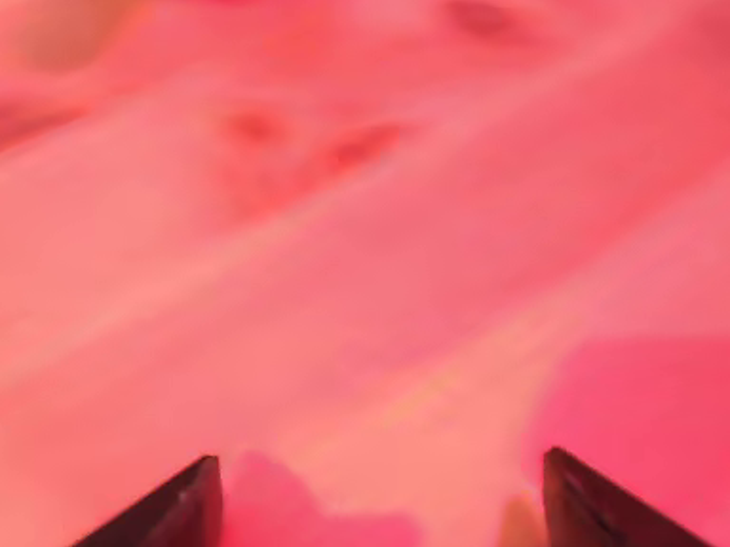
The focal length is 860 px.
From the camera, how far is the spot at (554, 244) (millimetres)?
around 172 millimetres
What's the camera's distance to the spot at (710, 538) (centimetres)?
around 14 centimetres
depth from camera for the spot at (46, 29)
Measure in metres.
around 0.20 metres
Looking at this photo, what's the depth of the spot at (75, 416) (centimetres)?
around 14 centimetres
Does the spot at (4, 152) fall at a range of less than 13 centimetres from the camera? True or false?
false
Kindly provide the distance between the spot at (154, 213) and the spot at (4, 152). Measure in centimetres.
around 4 centimetres
